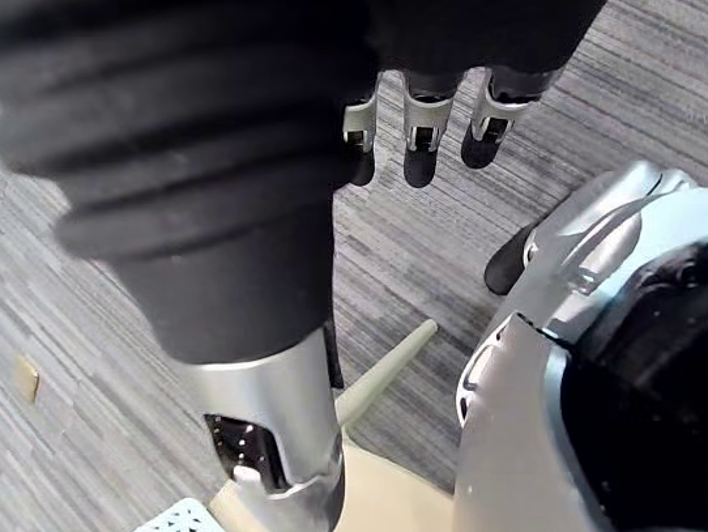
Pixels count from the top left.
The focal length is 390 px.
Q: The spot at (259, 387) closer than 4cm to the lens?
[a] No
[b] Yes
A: a
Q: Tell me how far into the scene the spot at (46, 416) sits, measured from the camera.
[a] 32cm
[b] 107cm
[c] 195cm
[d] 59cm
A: b
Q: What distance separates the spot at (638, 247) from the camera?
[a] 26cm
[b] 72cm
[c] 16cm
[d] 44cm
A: c
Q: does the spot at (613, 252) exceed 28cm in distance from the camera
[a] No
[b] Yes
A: a
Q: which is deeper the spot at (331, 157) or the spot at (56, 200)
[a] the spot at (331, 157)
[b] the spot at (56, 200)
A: b
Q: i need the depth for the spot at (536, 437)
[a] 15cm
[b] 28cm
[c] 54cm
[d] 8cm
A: d
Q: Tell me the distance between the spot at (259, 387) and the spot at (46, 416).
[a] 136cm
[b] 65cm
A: a
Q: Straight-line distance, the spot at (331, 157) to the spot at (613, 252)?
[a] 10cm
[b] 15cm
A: b
